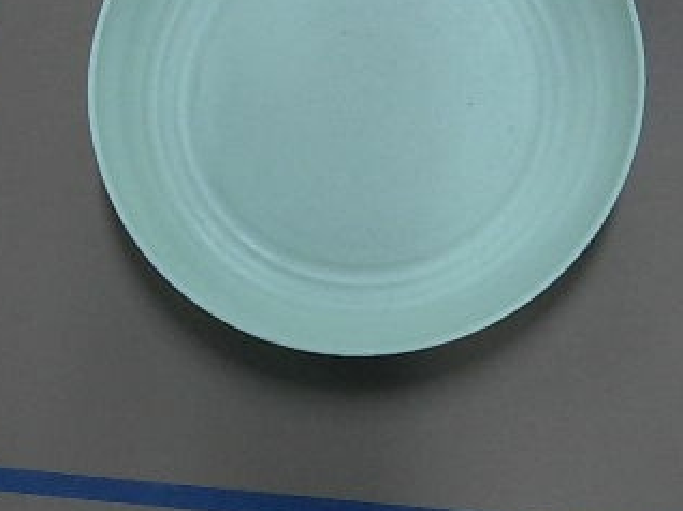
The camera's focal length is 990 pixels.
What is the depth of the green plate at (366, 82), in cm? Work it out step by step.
Actual span ≈ 23.9 cm
Edges: (89, 86), (645, 86)
Span in pixels = 645 − 89 = 556 px
Depth = focal length × actual span ÷ span in pixels = 990 × 23.9 ÷ 556 = 42.6 cm
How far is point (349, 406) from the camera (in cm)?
42.8
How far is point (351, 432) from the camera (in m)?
0.43
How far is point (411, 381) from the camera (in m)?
0.43
